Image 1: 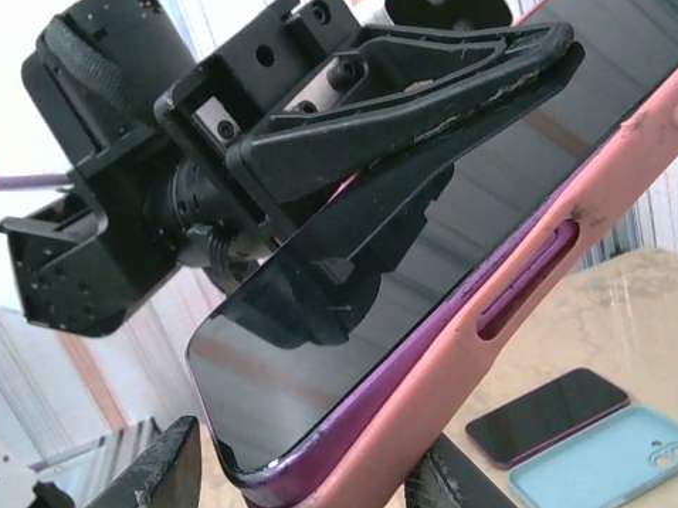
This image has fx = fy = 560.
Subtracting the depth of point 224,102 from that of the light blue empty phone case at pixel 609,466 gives 0.317 meters.
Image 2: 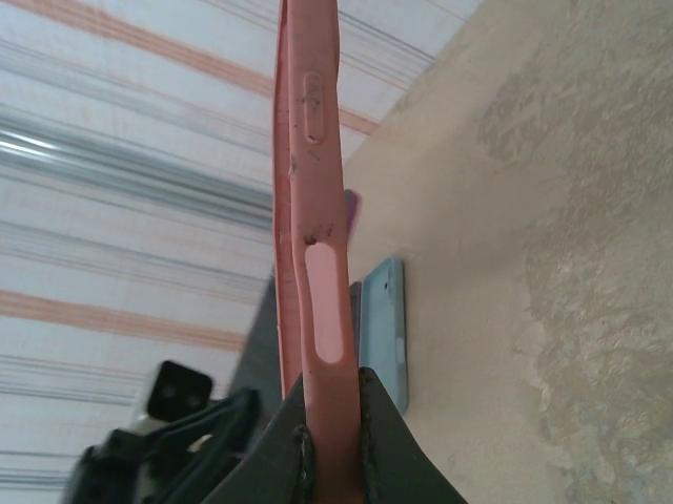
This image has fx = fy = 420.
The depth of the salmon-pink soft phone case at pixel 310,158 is 0.078 meters.
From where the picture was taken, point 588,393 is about 0.205 meters away.
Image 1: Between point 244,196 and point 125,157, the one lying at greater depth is point 125,157.
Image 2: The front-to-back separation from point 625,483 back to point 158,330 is 0.489 meters.
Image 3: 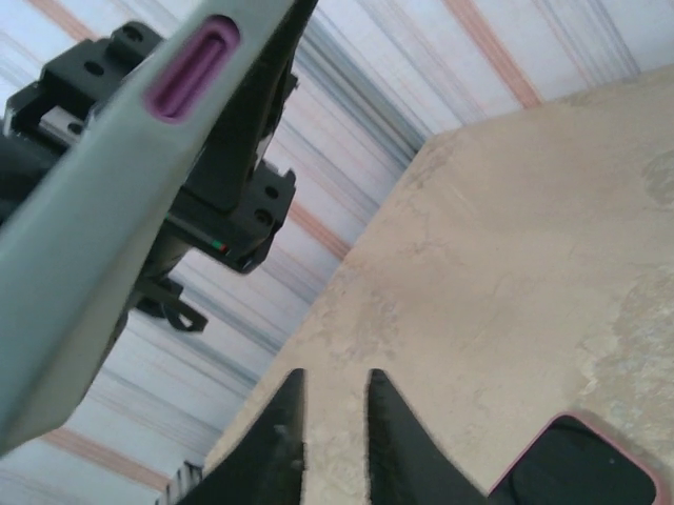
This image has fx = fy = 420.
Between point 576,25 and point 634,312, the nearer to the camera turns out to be point 634,312.
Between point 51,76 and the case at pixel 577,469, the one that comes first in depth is point 51,76.
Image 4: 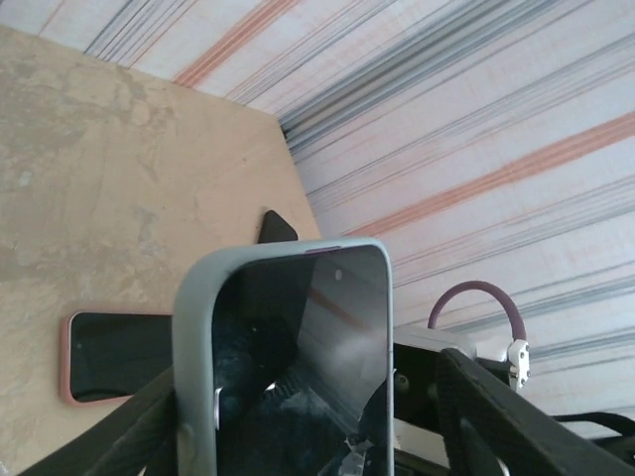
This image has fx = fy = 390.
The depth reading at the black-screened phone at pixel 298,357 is 0.089 meters.
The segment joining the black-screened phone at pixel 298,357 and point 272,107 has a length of 0.686 meters.
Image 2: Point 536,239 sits 0.259 meters from the camera.
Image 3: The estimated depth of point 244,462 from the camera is 0.064 meters.
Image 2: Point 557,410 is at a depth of 0.218 meters.
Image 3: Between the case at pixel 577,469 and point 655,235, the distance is 0.192 meters.
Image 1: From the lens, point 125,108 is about 0.210 meters away.
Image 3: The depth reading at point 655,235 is 0.322 meters.
